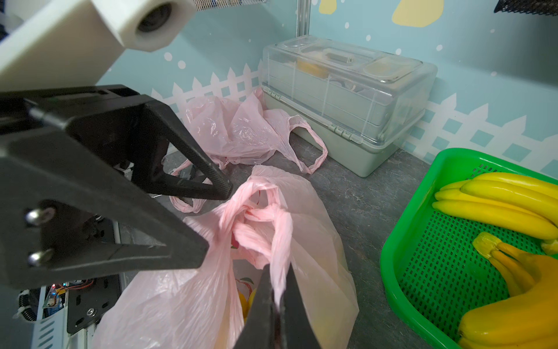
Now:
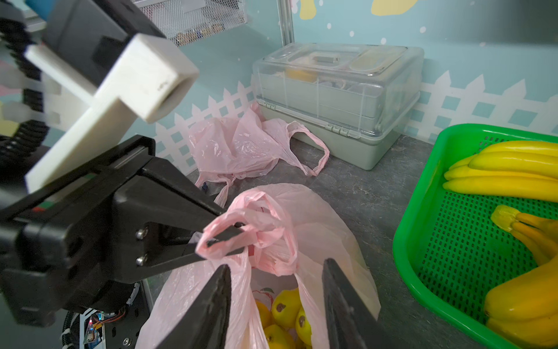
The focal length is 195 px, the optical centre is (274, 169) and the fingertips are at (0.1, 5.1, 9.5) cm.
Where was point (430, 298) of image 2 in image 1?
[410, 311]
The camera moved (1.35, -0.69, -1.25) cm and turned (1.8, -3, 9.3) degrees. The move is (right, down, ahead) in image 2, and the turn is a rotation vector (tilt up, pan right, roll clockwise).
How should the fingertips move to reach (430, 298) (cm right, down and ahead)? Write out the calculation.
Match in image 1: (410, 311)
Lens distortion: small, but non-square pixels can throw off triangulation
Depth ≈ 22.8 cm
Right of the camera ≈ 18.3 cm
Down from the camera ≈ 14.2 cm
Offset = (right, down, depth) − fingertips = (18.3, 14.2, 22.8) − (0.1, 5.1, 9.5) = (18.2, 9.1, 13.3) cm
Between the fingers? no
